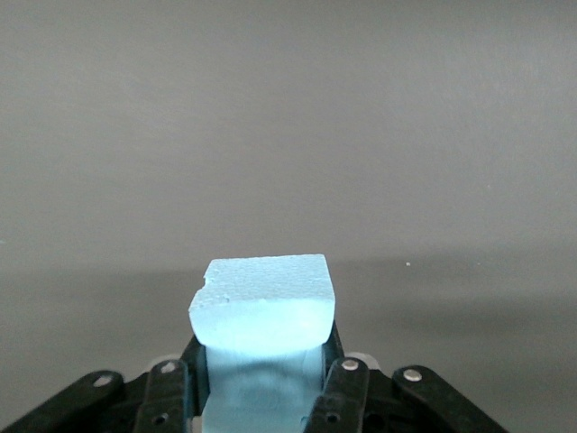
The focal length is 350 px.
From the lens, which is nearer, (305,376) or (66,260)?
(305,376)

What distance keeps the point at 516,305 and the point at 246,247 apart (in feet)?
0.951

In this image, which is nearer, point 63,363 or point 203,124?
point 203,124

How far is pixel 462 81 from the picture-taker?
0.337m

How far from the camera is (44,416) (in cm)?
9.3

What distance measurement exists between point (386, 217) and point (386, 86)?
0.423 ft

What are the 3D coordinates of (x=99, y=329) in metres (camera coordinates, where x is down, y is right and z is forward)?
(0.117, -0.206, 0.372)

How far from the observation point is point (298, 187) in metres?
0.352

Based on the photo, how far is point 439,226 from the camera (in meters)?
0.356

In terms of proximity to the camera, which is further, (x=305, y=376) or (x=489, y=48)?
(x=489, y=48)

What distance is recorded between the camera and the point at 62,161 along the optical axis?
35.0 centimetres

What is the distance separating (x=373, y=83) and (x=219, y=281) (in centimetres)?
27.5

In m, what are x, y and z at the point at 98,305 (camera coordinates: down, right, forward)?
(0.090, -0.205, 0.369)

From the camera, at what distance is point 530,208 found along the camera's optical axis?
0.352 metres

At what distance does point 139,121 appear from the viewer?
1.130ft

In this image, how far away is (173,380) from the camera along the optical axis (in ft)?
0.362

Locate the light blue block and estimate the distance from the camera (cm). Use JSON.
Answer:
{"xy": [267, 302], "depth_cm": 12.5}

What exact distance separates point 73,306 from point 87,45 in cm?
26.5
